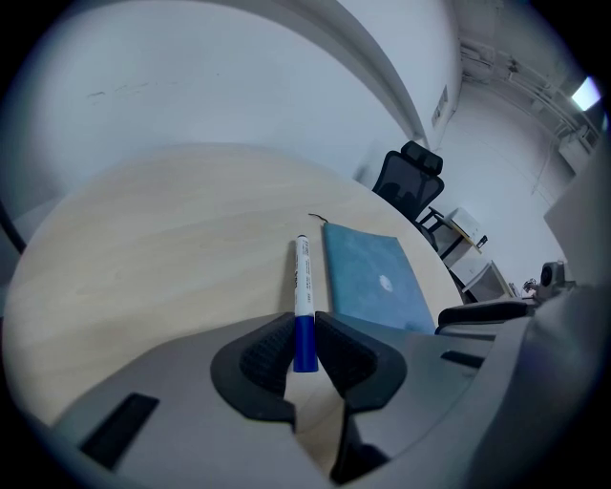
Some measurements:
In this image, the depth of the point at (430, 316) is roughly 16cm.
Of the notebook at (368, 278) and the point at (243, 274), the one sitting further away is the notebook at (368, 278).
The marker at (302, 271) and the point at (396, 190) are 138cm apart.
Along the camera's viewing axis, the point at (396, 190) is 113cm out.
The depth of the marker at (302, 271) is 14cm.
The z-distance from the camera to the point at (306, 250) is 17cm.
Along the camera's viewing axis, the point at (375, 273) is 19cm out.
